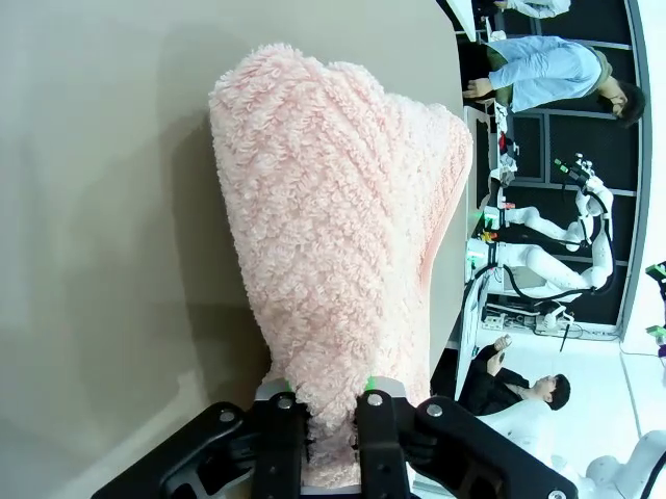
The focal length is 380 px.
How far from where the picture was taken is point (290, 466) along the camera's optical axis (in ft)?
0.261

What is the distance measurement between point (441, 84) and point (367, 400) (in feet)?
1.660

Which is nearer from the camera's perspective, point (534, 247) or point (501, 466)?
point (501, 466)

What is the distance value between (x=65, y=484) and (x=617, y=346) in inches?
204.24

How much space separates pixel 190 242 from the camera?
13.7cm

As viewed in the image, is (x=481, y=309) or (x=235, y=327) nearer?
(x=235, y=327)

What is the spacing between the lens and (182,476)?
0.078 metres

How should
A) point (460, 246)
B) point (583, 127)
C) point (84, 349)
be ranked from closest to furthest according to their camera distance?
1. point (84, 349)
2. point (460, 246)
3. point (583, 127)

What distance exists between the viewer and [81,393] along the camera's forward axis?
96 millimetres

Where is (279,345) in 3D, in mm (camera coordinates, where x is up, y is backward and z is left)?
(-28, -113, 16)

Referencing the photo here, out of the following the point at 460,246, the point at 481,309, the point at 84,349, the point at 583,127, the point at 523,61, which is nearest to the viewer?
the point at 84,349

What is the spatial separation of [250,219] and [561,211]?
15.250ft

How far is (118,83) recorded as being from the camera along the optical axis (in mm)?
100

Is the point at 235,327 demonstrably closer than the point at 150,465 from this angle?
No

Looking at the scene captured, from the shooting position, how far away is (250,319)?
0.172 m

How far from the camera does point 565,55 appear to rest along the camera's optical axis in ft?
4.217

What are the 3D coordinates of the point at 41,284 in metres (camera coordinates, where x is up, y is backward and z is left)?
(-0.008, -0.085, 0.083)

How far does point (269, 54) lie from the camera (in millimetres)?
106

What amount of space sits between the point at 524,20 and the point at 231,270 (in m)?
4.708

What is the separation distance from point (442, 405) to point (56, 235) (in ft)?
0.407

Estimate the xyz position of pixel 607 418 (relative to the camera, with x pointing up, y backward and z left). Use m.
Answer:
(-1.570, -2.697, -2.651)

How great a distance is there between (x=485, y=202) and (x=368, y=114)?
2.200 meters

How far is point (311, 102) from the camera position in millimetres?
103
